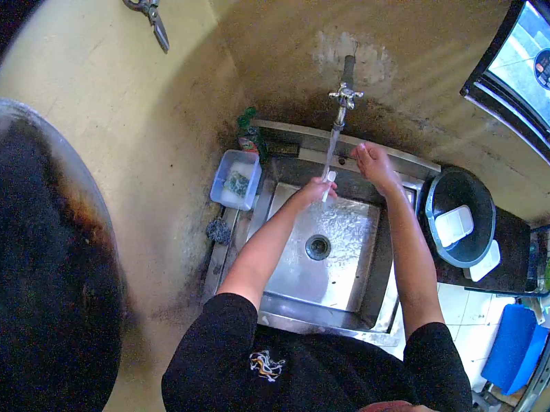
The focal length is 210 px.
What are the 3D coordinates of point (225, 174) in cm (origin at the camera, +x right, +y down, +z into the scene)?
(-16.1, -10.2, 66.3)

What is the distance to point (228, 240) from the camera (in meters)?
0.65

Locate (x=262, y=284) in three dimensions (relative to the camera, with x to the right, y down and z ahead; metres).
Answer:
(-0.026, 0.154, 0.395)

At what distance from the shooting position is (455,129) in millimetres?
432

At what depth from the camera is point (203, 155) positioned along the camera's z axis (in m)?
0.53

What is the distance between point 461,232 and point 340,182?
578 millimetres

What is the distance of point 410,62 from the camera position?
316mm

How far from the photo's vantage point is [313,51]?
15.64 inches

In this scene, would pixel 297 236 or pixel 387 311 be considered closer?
pixel 387 311

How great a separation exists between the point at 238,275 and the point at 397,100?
57.9 centimetres

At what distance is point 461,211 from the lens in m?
0.57

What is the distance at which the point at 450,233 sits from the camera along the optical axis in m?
0.57

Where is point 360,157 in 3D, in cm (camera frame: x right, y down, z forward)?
(17.8, -10.3, 41.1)

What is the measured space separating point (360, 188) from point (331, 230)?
0.754 feet

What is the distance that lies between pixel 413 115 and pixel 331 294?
2.382 feet

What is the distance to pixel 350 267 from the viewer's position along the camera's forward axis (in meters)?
0.81

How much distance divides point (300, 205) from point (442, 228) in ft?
1.77

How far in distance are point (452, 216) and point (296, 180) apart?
687 mm

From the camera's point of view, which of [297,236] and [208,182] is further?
[297,236]

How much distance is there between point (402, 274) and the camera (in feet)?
1.11
